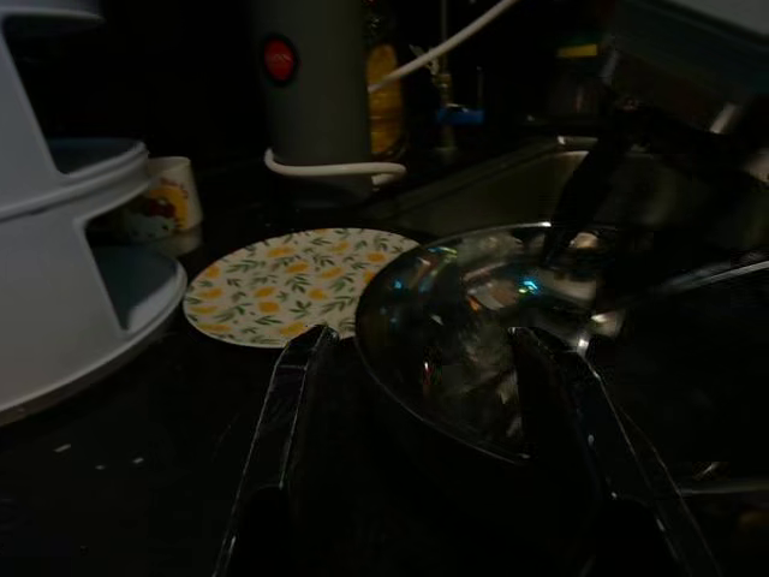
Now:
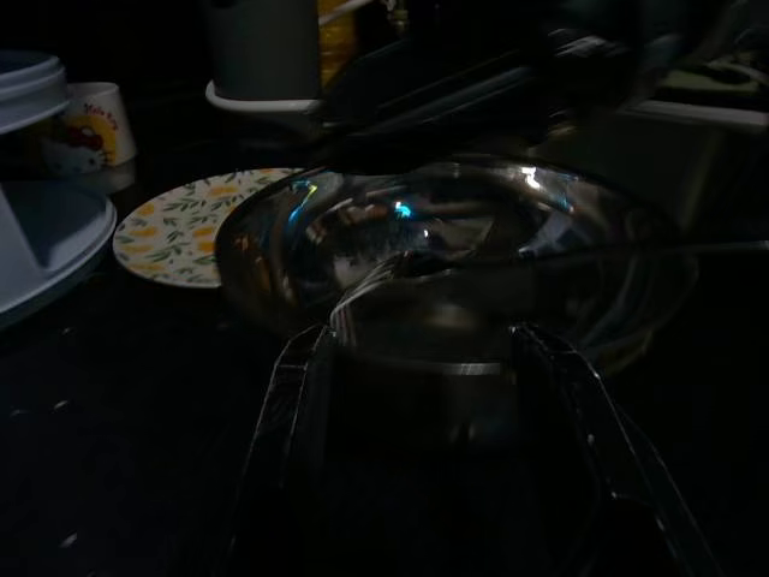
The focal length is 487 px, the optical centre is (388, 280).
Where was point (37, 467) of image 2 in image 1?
[120, 520]
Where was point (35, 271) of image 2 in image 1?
[117, 332]
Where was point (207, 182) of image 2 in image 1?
[266, 243]
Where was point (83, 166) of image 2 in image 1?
[157, 232]
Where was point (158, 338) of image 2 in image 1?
[224, 396]
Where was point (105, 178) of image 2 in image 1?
[175, 242]
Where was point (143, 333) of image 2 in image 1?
[211, 391]
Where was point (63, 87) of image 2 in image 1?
[146, 169]
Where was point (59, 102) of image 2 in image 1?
[143, 182]
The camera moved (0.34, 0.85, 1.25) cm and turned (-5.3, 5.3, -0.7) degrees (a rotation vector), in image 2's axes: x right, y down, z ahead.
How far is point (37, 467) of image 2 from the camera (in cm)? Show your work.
Same point in image 1: (120, 520)
Lens distortion: small
Without the rotation = (120, 520) rotated by (5.3, -5.3, 0.7) degrees = (68, 474)
Shift in x = 68 − 37 = 31 px
Pixels from centre = 68 − 388 = -320 px
Depth = (focal length × move right − pixels from centre × move ahead) ÷ shift = (487 × 0.34 − (-320) × 1.25) ÷ 31 = (165.58 − (-400)) ÷ 31 = 565.58 ÷ 31 = 18.2 cm
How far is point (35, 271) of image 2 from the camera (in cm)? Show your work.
Same point in image 1: (117, 332)
Lens distortion: small
Without the rotation = (117, 332) rotated by (5.3, -5.3, 0.7) degrees = (56, 285)
Shift in x = 56 − 35 = 21 px
Pixels from centre = 56 − 388 = -332 px
Depth = (focal length × move right − pixels from centre × move ahead) ÷ shift = (487 × 0.34 − (-332) × 1.25) ÷ 21 = (165.58 − (-415)) ÷ 21 = 580.58 ÷ 21 = 27.6 cm
